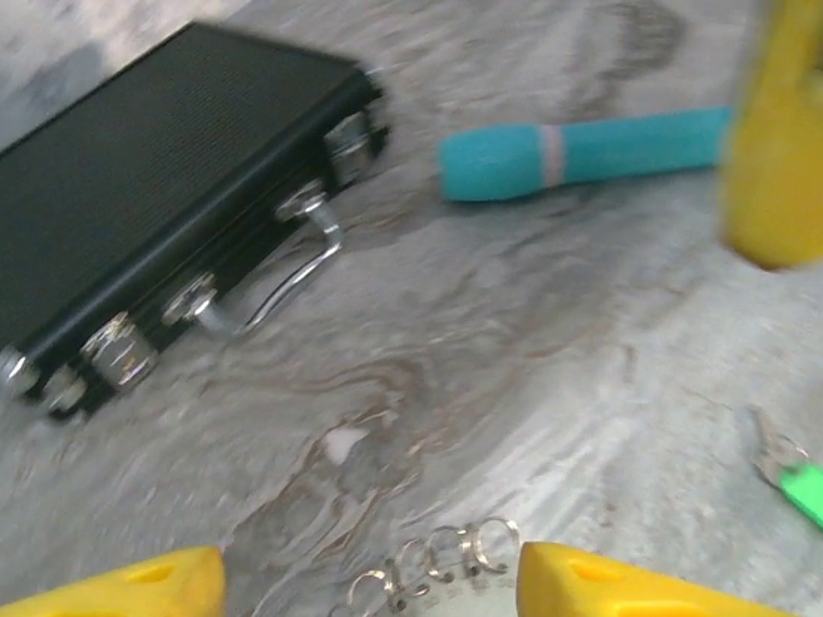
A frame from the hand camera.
(1) A cursor meant for the teal pen-like cylinder seen at (506, 162) was placed on the metal handle seen at (195, 304) by mistake. Which direction, as seen in this photo, corrects it: right or left?
Solution: right
(2) Looking from the camera, where would a wedge on the metal handle seen at (195, 304) stop it from drifting sideways into the teal pen-like cylinder seen at (506, 162), left or right?
Solution: right
(3) Suppose the gripper picks items starting from the bottom of the frame and working up. Which of the teal pen-like cylinder seen at (506, 162) or the metal handle seen at (195, 304) does it pick second?
Solution: the teal pen-like cylinder
